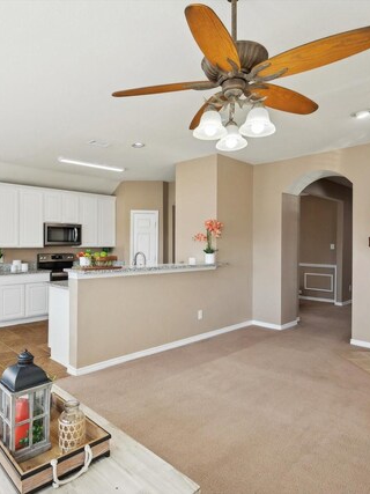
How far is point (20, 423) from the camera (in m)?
1.399
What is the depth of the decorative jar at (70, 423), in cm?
140.9
